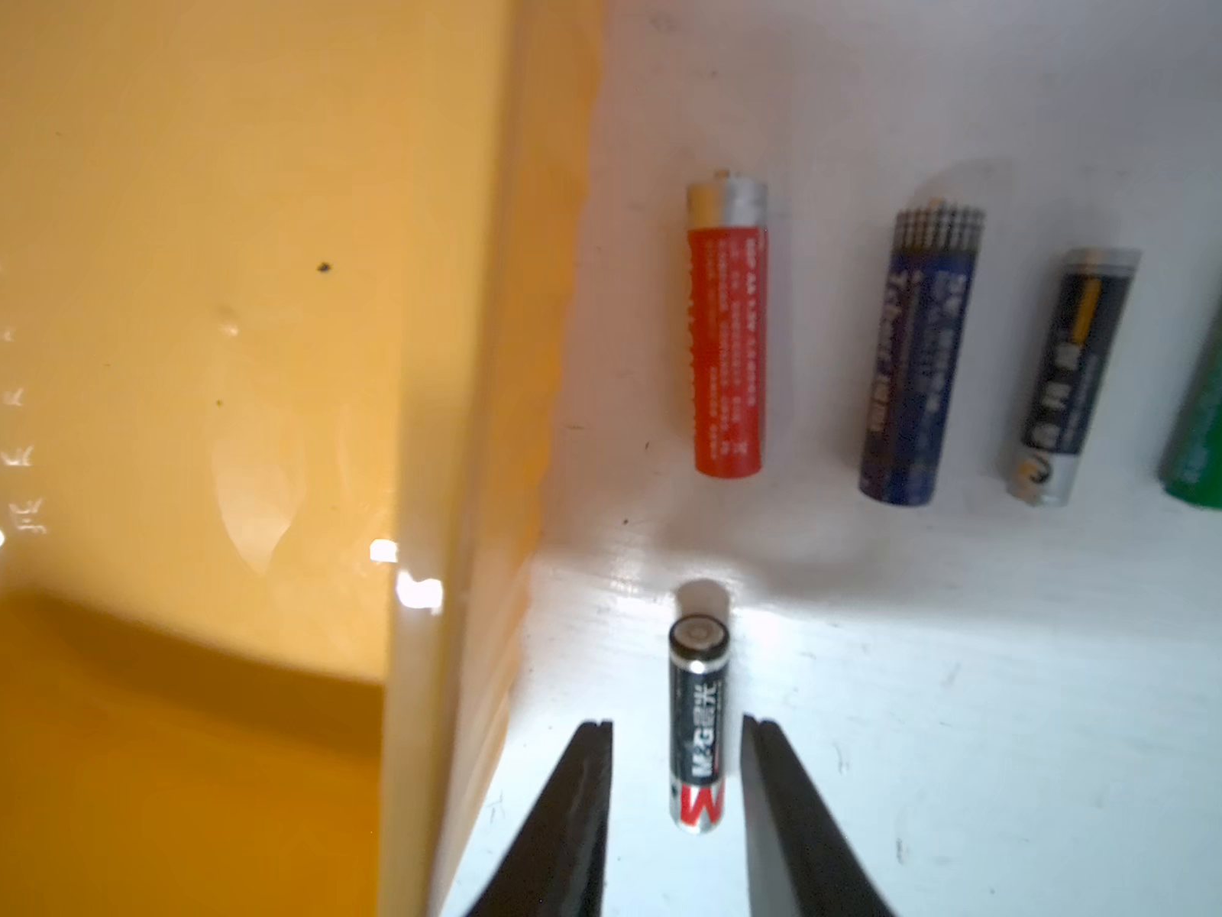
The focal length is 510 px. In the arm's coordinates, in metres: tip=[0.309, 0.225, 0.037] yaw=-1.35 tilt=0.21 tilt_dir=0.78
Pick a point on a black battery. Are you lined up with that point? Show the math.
Black battery: at (697, 730)
Going straight down, the gripper lands at: (678, 693)
Gap right in the picture ≈ 0.004 m
Gap up in the picture ≈ -0.009 m
Picture right, in the arm's axes = (cos(yaw), sin(yaw)) = (cos(-1.35), sin(-1.35)) = (0.219, -0.976)
Picture up, in the arm's axes = (-sin(yaw), cos(yaw)) = (0.976, 0.219)
Move = gap right × picture right + gap up × picture up = 0.004 × (0.219, -0.976) + (-0.009) × (0.976, 0.219) = (-0.008, -0.006) m
Target = tip + move = (0.309, 0.225) + (-0.008, -0.006) = (0.301, 0.219) m
Length of the move = √((-0.008)² + (-0.006)²) = 0.010 m
Lined up (within 0.02 m)? 0.010 < 0.02, so yes
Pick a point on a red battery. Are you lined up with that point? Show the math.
Red battery: at (725, 350)
Going straight down, the gripper lands at: (678, 693)
Gap right in the picture ≈ 0.008 m
Gap up in the picture ≈ 0.067 m
Picture right, in the arm's axes = (cos(yaw), sin(yaw)) = (cos(-1.35), sin(-1.35)) = (0.219, -0.976)
Picture up, in the arm's axes = (-sin(yaw), cos(yaw)) = (0.976, 0.219)
Move = gap right × picture right + gap up × picture up = 0.008 × (0.219, -0.976) + 0.067 × (0.976, 0.219) = (0.067, 0.007) m
Target = tip + move = (0.309, 0.225) + (0.067, 0.007) = (0.376, 0.232) m
Length of the move = √(0.067² + 0.007²) = 0.067 m
Lined up (within 0.02 m)? 0.067 ≥ 0.02, so no
